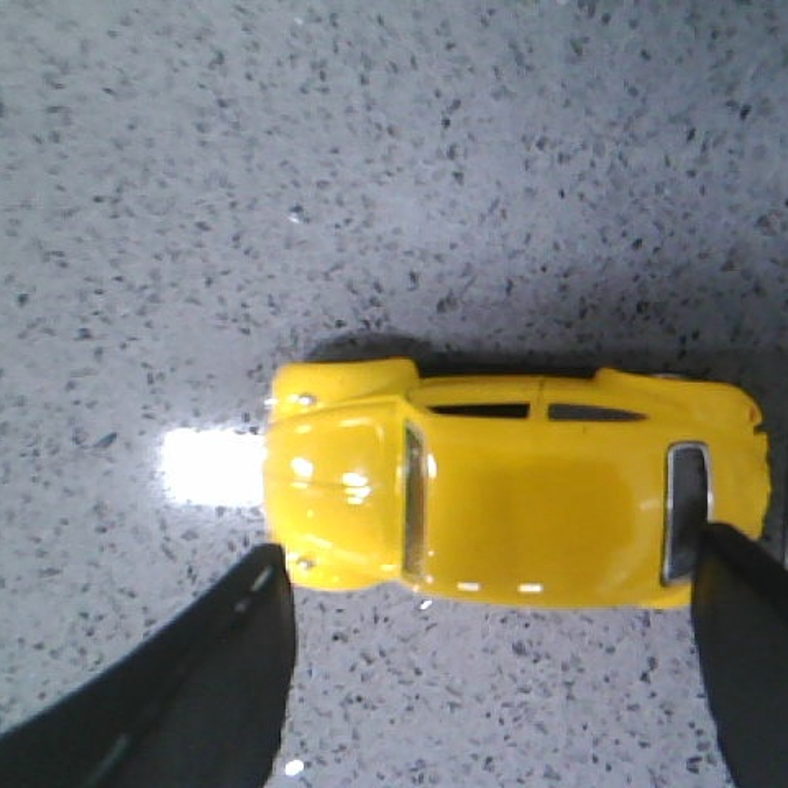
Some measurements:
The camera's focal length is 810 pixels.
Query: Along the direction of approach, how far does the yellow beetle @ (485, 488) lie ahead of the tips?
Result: Still 0.036m.
